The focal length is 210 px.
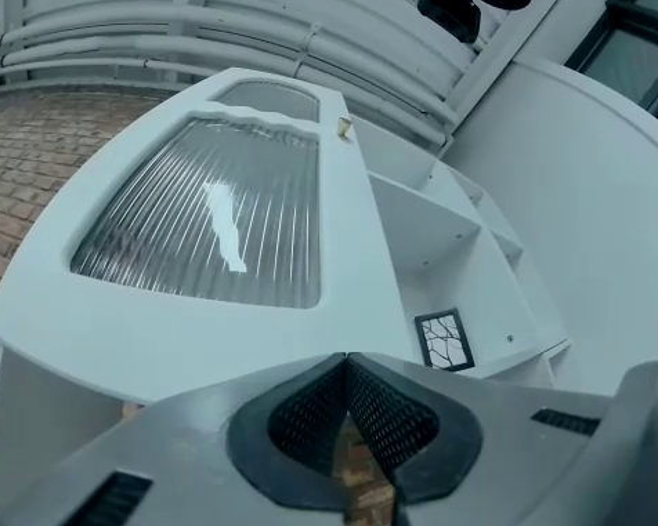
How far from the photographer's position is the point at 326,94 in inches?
15.71

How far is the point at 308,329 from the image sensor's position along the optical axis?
121 millimetres

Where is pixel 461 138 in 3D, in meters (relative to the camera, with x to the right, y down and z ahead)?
(0.983, -0.926, 1.238)

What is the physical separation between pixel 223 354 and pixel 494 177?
4.891 ft

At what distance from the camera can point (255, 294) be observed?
0.134 meters

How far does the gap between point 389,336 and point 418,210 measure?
33.8cm

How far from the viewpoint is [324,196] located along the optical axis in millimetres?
173

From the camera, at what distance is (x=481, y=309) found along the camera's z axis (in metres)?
0.416

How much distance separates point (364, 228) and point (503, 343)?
1.431 ft

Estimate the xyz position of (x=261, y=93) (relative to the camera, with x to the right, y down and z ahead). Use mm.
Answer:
(-135, -329, 326)

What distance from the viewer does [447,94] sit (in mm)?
1192

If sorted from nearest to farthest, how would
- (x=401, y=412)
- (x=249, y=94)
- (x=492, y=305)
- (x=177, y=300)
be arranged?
(x=401, y=412) → (x=177, y=300) → (x=249, y=94) → (x=492, y=305)

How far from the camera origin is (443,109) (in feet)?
3.147

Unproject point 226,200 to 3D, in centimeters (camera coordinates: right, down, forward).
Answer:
(-8.4, -5.0, 15.7)

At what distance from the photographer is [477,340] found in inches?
16.02

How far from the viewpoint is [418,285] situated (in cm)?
58.0

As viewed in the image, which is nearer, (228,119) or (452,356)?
(228,119)

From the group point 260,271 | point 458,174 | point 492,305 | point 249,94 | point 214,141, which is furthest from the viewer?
point 458,174

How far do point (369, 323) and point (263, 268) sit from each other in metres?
0.081

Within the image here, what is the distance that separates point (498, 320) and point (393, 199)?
35.5 centimetres

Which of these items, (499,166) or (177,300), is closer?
(177,300)

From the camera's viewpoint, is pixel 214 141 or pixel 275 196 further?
pixel 214 141

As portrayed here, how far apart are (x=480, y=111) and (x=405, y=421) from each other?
1.863 m
